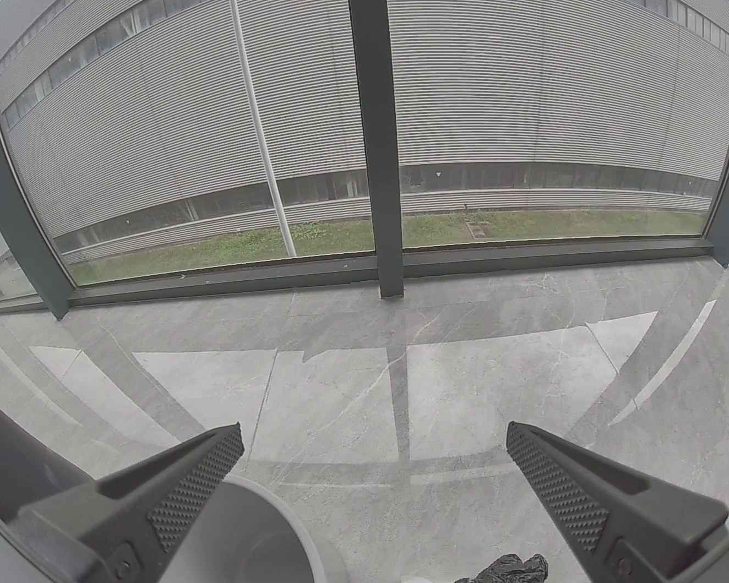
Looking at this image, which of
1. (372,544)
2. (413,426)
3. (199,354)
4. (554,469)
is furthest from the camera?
(199,354)

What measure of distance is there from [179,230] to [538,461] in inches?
40.92

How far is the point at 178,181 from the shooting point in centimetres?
72.3

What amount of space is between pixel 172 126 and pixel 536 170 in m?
1.02

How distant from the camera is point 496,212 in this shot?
78.3 centimetres

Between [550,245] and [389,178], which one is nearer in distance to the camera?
[389,178]

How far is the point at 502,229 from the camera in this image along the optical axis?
2.690ft

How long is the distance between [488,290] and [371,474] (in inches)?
22.50

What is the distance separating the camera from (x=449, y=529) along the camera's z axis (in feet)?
1.18

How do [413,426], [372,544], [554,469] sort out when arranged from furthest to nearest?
[413,426], [372,544], [554,469]

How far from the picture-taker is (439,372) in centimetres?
59.3

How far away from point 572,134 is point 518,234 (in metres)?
0.34

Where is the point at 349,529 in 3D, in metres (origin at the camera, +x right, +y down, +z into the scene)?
(-0.024, 0.381, 0.377)

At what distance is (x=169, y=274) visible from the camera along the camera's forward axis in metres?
0.94

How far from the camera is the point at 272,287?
0.89m

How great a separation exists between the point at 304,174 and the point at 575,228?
0.88 m

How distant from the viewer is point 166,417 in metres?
0.55

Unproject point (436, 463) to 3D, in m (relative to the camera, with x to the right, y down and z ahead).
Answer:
(0.126, 0.302, 0.446)

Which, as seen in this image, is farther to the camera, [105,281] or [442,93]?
[105,281]

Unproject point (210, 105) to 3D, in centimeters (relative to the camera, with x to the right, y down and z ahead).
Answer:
(-39.9, -47.4, 59.6)

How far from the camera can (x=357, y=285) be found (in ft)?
2.82

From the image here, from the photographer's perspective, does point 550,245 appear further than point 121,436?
Yes

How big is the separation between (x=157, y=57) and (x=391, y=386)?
3.259ft
